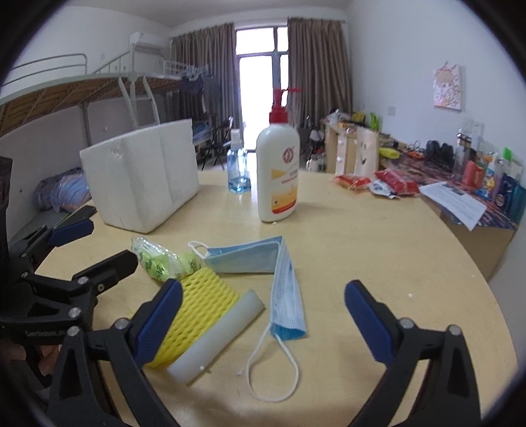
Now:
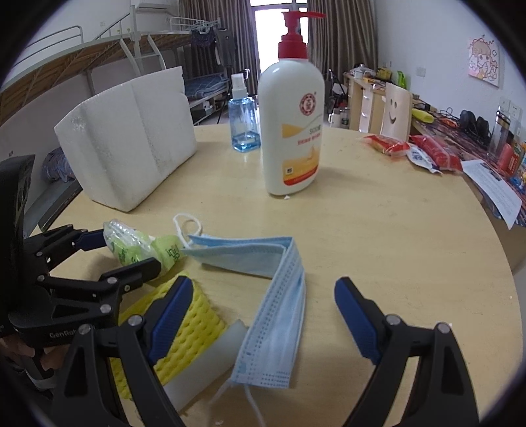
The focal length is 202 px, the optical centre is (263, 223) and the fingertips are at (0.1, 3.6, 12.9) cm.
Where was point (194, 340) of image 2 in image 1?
[218, 307]
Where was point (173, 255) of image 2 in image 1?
[193, 266]
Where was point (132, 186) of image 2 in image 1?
[153, 211]
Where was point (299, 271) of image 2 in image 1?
[290, 260]
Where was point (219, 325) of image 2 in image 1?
[235, 297]
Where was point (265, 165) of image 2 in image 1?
[259, 198]
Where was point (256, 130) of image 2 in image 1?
[247, 176]
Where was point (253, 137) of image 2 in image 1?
[245, 181]
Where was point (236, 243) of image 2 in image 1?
[244, 246]
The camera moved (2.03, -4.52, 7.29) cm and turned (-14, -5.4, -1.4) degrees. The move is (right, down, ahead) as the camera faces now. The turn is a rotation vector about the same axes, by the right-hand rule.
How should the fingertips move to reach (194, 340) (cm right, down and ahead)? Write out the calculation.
In image 1: (218, 307)
Lens distortion: too large to triangulate
Estimated depth: about 11.0 cm
Right of the camera: about -4.5 cm
Down from the camera: about 7.6 cm
From the fingertips = (right, down, depth) - fingertips = (-4.5, 7.6, 11.0) - (0.1, 3.6, 12.9) = (-4.6, 4.0, -1.9) cm
If I closed now, would that point be between the fingertips? no
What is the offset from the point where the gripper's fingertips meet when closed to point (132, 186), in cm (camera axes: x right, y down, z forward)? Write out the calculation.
In image 1: (153, 211)
Lens distortion: too large to triangulate
Estimated depth: about 21.6 cm
Right of the camera: about -16.7 cm
Down from the camera: about -4.8 cm
From the fingertips = (right, down, depth) - fingertips = (-16.7, -4.8, 21.6) - (0.1, 3.6, 12.9) = (-16.8, -8.4, 8.7) cm
If I closed now, would that point be between the fingertips? no
